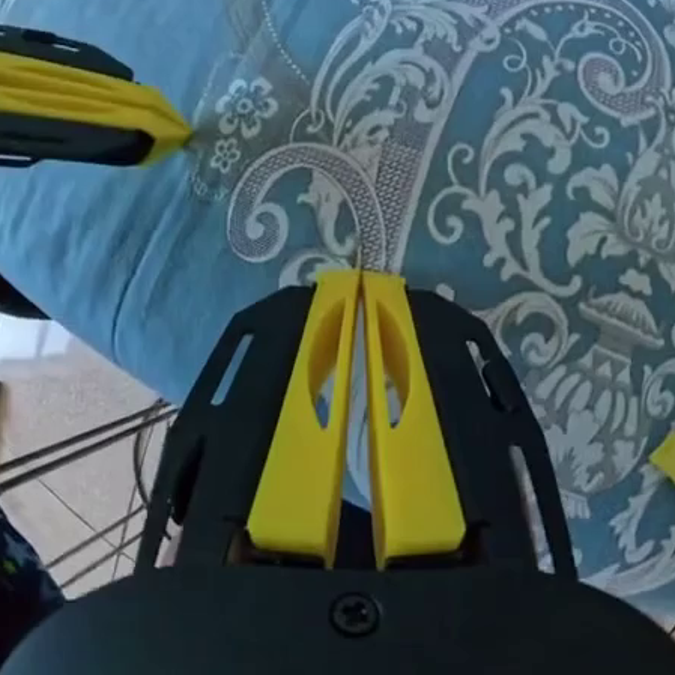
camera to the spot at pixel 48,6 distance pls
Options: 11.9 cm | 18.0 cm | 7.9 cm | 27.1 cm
27.1 cm
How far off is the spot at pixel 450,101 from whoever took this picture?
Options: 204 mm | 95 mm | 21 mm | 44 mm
204 mm
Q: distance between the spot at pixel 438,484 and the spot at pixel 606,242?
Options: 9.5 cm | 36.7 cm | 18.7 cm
18.7 cm
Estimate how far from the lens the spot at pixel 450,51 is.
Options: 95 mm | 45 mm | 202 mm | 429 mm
202 mm
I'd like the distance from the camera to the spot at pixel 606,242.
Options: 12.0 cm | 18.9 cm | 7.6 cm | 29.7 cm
18.9 cm
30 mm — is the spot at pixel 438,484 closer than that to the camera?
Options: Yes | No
No
